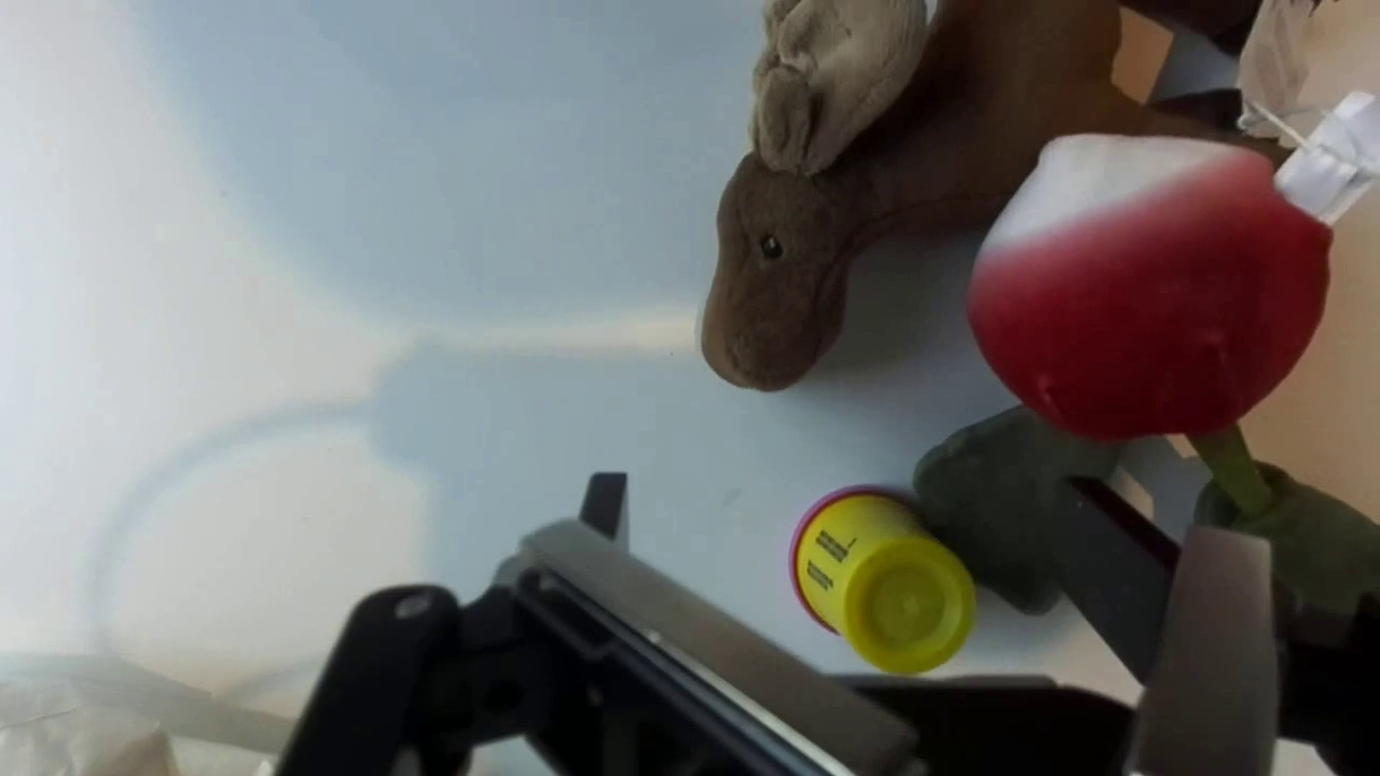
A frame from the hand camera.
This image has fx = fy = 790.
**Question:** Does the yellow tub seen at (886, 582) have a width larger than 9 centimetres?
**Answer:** no

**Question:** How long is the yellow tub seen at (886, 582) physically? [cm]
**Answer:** 6.6 centimetres

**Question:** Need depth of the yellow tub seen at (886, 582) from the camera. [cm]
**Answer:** 21.8 centimetres

